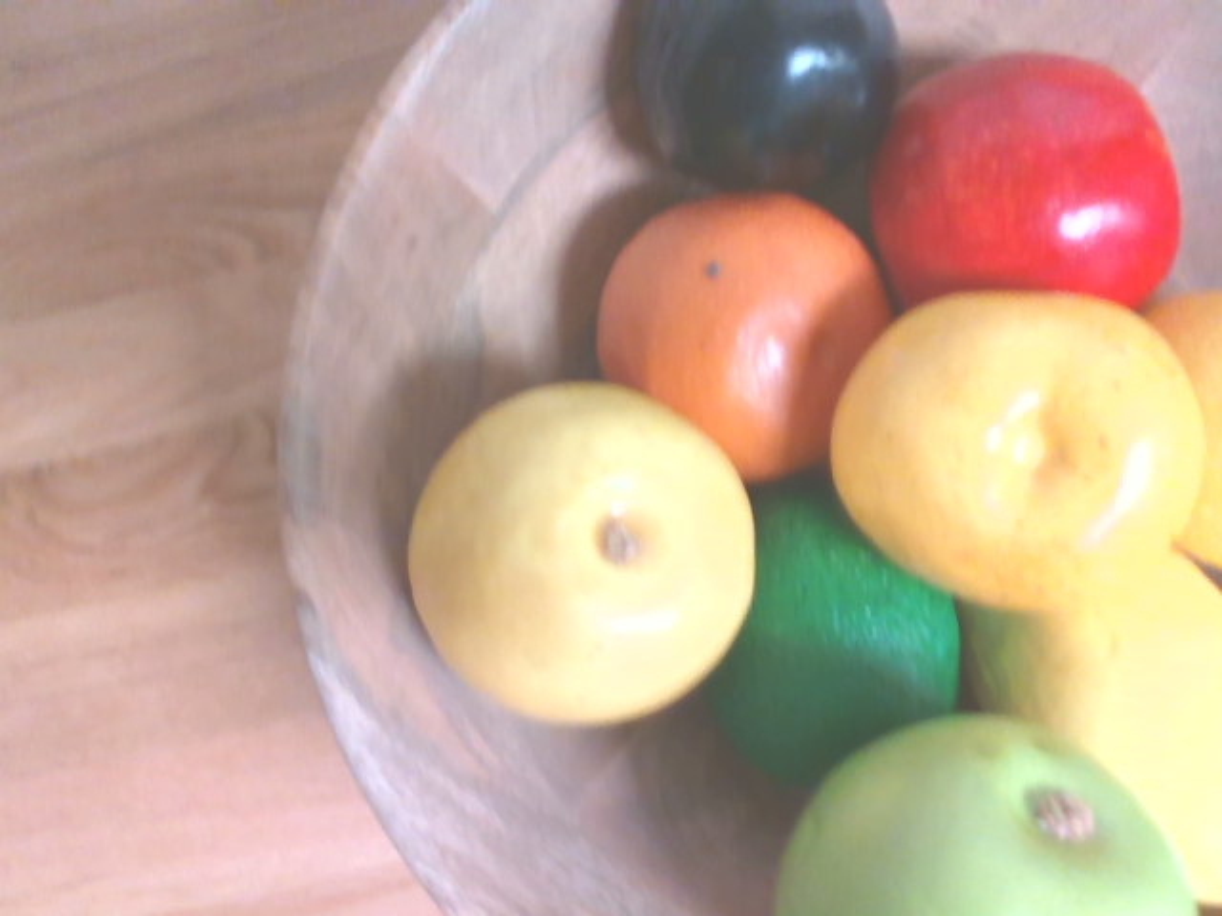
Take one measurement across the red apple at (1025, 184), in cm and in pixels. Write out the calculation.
Physical size ≈ 5.5 cm
Edge pixels: (1025, 54), (1025, 289)
Size in pixels = 289 − 54 = 235 px
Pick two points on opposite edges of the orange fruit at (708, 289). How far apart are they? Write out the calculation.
Physical size ≈ 6.4 cm
Edge pixels: (634, 236), (843, 386)
Size in pixels = √((843 − 634)² + (386 − 236)²) = 257 px
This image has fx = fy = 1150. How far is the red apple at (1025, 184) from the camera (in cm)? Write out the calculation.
Distance = focal length × physical size / size in pixels = 1150 × 5.5 / 235 = 26.9 cm
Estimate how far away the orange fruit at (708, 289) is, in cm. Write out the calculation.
Distance = focal length × physical size / size in pixels = 1150 × 6.4 / 257 = 28.6 cm
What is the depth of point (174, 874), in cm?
36.4
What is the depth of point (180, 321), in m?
0.37
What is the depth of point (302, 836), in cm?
36.1
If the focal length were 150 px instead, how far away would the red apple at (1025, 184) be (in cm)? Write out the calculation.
Distance = focal length × physical size / size in pixels = 150 × 5.5 / 235 = 3.5 cm
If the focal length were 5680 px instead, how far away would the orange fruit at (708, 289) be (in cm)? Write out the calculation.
Distance = focal length × physical size / size in pixels = 5680 × 6.4 / 257 = 141.4 cm
